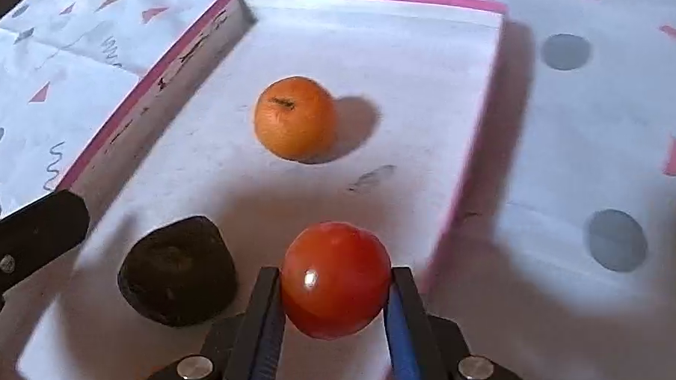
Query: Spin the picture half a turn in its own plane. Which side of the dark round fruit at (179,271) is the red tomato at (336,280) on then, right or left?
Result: left
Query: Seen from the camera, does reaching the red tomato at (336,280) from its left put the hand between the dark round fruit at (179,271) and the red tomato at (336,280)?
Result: yes
